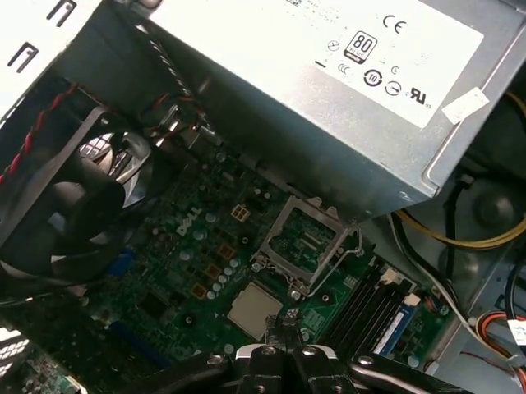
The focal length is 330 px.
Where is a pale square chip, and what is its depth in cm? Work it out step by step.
Pixel: (255, 304)
Opposite edges: (241, 328), (266, 292)
Span in pixels = √((266 − 241)² + (328 − 292)²) = 44 px
Actual span ≈ 3.2 cm
Distance from the camera = focal length × actual span ÷ span in pixels = 330 × 3.2 ÷ 44 = 24.0 cm
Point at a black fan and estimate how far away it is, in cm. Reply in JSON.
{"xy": [77, 226], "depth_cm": 15.7}
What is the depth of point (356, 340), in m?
0.234
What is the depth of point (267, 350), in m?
0.105
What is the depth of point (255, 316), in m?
0.242
